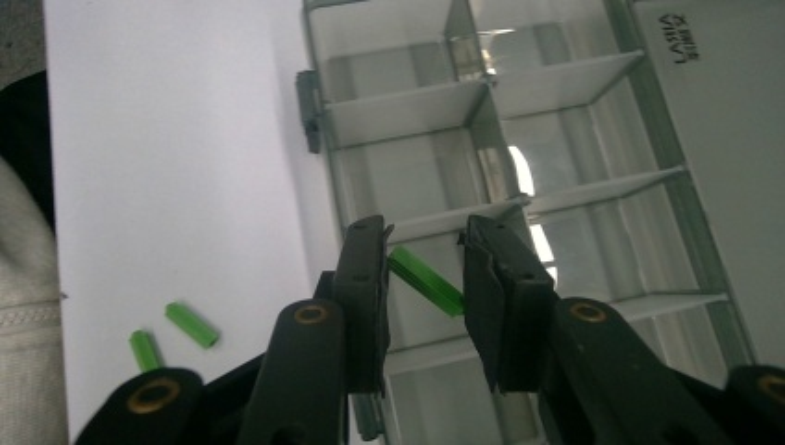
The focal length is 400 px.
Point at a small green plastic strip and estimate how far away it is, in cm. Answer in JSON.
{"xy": [189, 321], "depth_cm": 17.1}
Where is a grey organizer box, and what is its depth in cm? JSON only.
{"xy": [480, 112], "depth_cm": 16.8}
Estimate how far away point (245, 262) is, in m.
0.18
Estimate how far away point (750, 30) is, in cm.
19.9
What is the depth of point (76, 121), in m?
0.19
